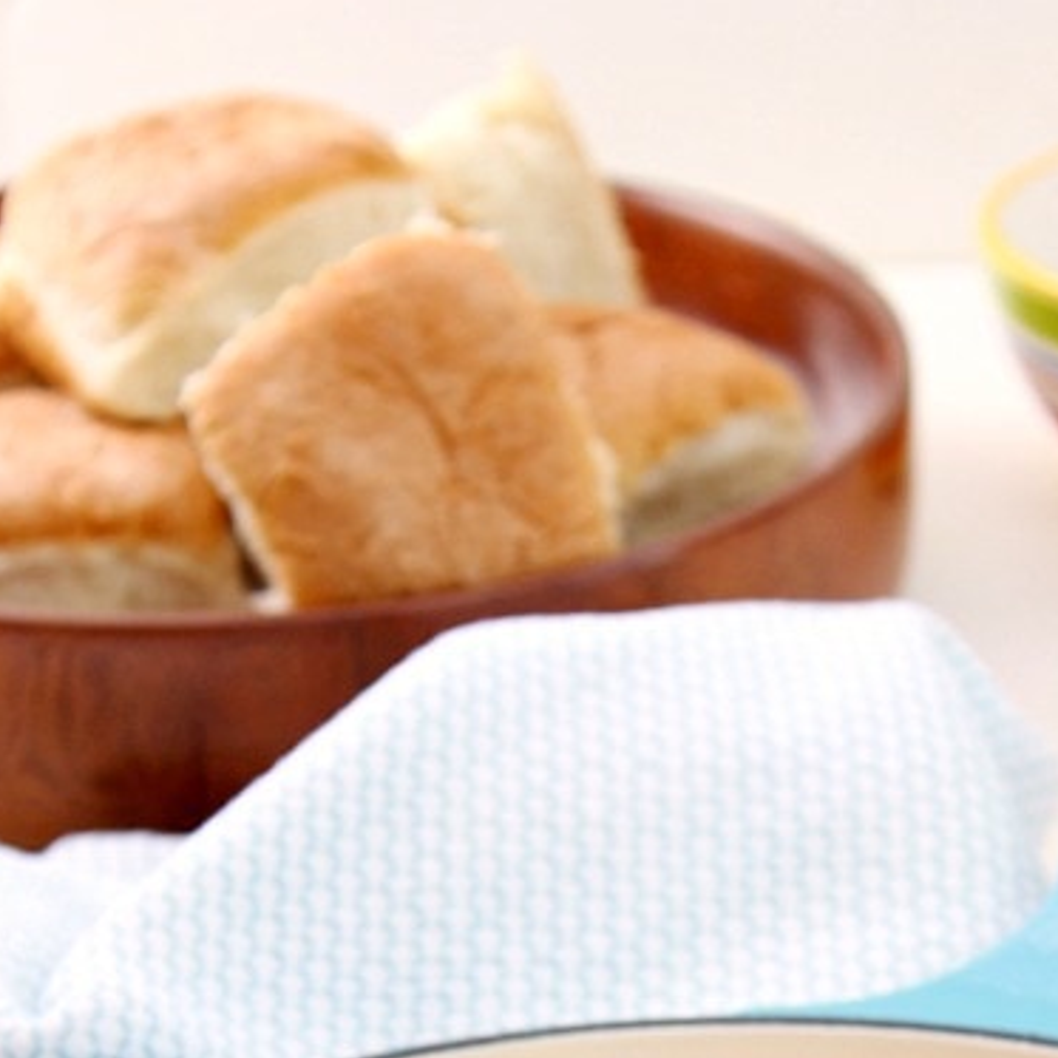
The golden brown biscuit at (x=180, y=236) appears at a camera distance of 108.1 centimeters.
The golden brown biscuit at (x=180, y=236) lies at a distance from the spot at (x=293, y=341) of about 7.1 centimeters.
The spot at (x=866, y=792) sits 94.5 centimeters from the camera.
Seen from the camera, the spot at (x=772, y=764) lies at a depth of 94.9 centimeters.
The range from the camera to the spot at (x=293, y=341) is 102.6 centimeters.
The spot at (x=364, y=497) lies at roughly 101.4 centimeters from the camera.
